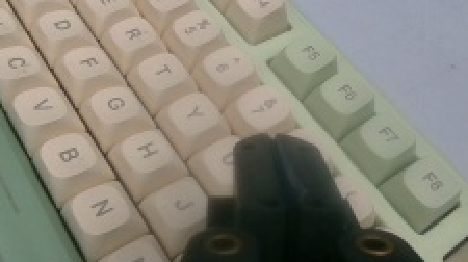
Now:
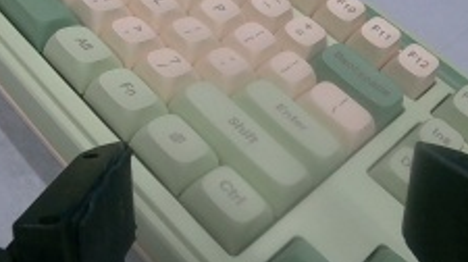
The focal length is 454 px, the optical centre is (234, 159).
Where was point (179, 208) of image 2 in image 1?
out of view
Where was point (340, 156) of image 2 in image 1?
out of view
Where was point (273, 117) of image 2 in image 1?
out of view
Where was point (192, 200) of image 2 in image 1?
out of view
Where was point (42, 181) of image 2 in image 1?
out of view
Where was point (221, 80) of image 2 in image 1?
out of view
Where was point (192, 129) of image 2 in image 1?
out of view
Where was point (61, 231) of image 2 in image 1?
on the gripper
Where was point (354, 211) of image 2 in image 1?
out of view
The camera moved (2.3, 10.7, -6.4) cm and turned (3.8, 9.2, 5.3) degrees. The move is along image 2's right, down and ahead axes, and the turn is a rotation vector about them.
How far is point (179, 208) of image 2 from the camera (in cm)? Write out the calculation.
Same point in image 1: out of view, so can't triangulate
Depth ≈ 12.7 cm
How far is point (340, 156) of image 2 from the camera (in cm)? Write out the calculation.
Same point in image 1: out of view, so can't triangulate
Depth ≈ 14.8 cm
